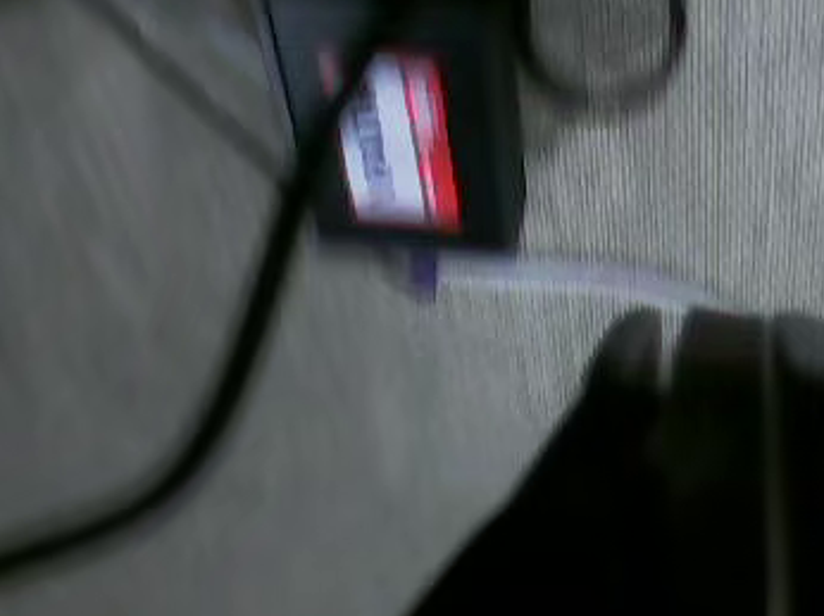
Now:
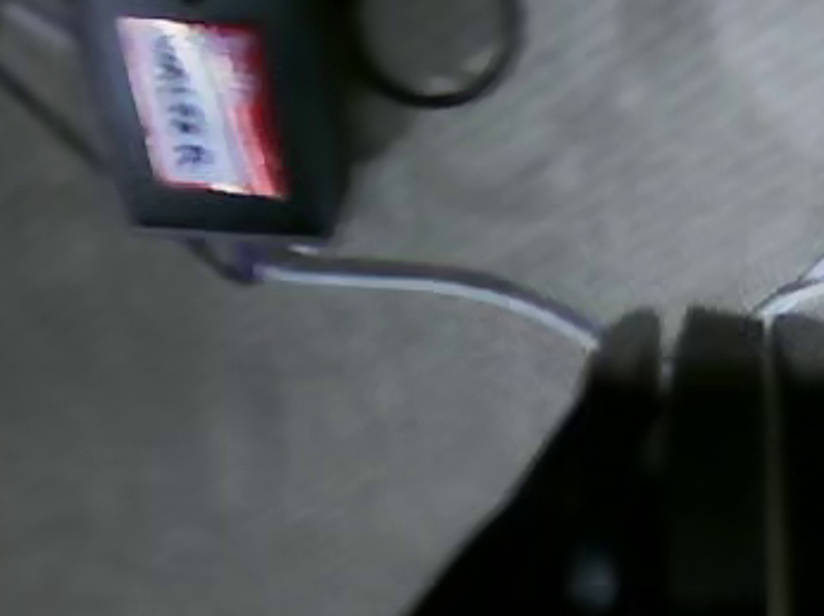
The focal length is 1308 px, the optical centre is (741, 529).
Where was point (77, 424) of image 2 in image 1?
[250, 401]
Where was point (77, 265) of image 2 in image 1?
[254, 258]
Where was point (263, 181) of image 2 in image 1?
[445, 203]
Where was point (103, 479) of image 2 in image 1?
[273, 451]
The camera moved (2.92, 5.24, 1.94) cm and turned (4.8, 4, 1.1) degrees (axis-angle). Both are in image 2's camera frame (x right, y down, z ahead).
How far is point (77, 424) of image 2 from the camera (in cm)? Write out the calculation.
In image 1: (250, 401)
Lens distortion: small
With the camera's turn undone = (250, 401) rotated by (-4.8, -4, -1.1) degrees = (144, 519)
Parallax in y = 519 - 424 = 95 px
Pixels from centre = 519 - 529 = -10 px
Depth = (focal length × move down - pixels from centre × move ahead) / parallax = (1308 × 5.24 - (-10) × 1.94) / 95 = (6853.92 - (-19.4)) / 95 = 6873.32 / 95 = 72.4 cm
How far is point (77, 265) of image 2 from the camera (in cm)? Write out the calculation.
In image 1: (254, 258)
Lens distortion: small
With the camera's turn undone = (254, 258) rotated by (-4.8, -4, -1.1) degrees = (150, 375)
Parallax in y = 375 - 265 = 110 px
Pixels from centre = 375 - 529 = -154 px
Depth = (focal length × move down - pixels from centre × move ahead) / parallax = (1308 × 5.24 - (-154) × 1.94) / 110 = (6853.92 - (-298.76)) / 110 = 7152.68 / 110 = 65.0 cm
